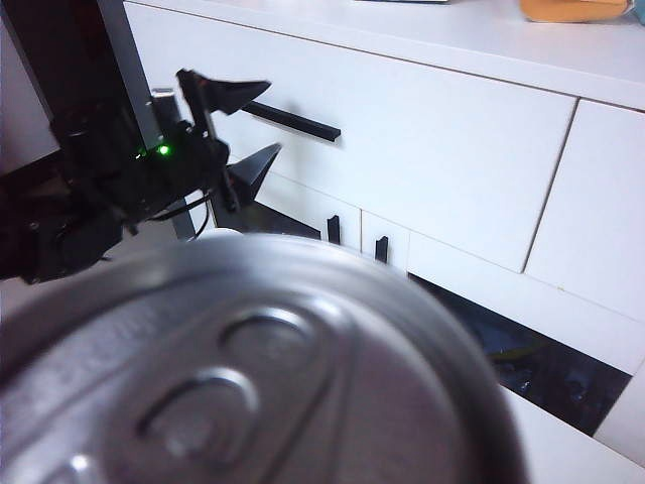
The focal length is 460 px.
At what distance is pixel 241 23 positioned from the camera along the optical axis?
0.53 metres

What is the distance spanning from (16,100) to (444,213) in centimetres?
221.9

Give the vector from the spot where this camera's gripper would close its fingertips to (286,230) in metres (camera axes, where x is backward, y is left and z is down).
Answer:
(-0.625, 0.057, -0.053)

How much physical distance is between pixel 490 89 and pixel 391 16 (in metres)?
0.14

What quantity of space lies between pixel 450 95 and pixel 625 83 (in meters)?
0.14

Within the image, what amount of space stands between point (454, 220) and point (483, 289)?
0.09 meters

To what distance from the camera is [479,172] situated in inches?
17.32

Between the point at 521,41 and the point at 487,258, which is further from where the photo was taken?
the point at 487,258

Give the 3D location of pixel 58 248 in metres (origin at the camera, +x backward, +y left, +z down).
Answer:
(-0.382, 0.223, 0.007)

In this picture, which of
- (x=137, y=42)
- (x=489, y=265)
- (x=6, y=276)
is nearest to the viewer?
(x=6, y=276)

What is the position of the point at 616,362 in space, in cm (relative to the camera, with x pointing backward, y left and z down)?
(-46.4, -29.0, 12.3)

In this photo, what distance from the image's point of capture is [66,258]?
0.39m

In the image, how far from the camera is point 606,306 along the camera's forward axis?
1.425 ft

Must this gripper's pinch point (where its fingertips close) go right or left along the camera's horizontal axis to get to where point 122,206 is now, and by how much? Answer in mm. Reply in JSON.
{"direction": "left", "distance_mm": 176}

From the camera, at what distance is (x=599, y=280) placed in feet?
1.39

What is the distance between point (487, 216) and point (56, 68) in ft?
6.04

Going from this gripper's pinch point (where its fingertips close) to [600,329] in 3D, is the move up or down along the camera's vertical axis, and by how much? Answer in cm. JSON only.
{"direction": "down", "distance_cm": 5.0}

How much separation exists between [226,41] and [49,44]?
4.945ft

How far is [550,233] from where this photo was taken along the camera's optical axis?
428mm

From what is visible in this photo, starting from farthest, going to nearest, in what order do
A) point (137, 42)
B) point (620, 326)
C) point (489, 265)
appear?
point (137, 42) → point (489, 265) → point (620, 326)

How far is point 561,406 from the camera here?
549 mm

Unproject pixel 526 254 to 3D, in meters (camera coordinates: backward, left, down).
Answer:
(-0.459, -0.198, 0.014)

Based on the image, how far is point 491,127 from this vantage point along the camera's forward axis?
406 mm

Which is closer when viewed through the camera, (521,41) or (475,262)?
(521,41)

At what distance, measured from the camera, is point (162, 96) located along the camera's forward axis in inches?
19.15

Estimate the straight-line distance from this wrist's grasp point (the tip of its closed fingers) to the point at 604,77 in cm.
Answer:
35.1

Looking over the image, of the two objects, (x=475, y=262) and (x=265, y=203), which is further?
(x=265, y=203)
